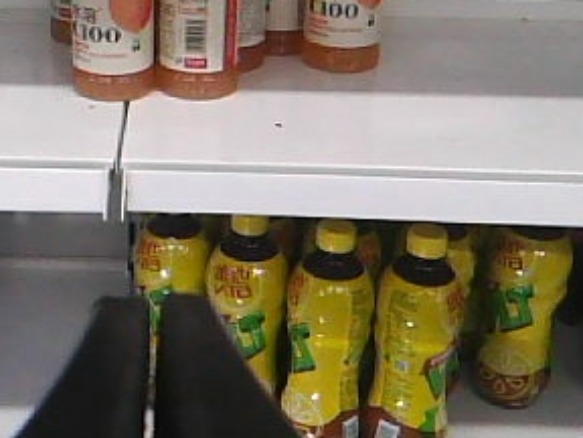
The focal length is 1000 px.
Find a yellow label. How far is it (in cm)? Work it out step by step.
Position in the image: (328, 313)
Edge pixels: (293, 345), (364, 349)
Span in pixels = sqrt((364 - 293)**2 + (349 - 345)**2) = 71 px
True span ~ 5.5 cm
Distance from the camera = focal length * true span / span in pixels = 1000 * 5.5 / 71 = 77.5 cm
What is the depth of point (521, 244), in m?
0.829
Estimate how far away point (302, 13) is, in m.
0.836
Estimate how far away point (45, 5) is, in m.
0.964
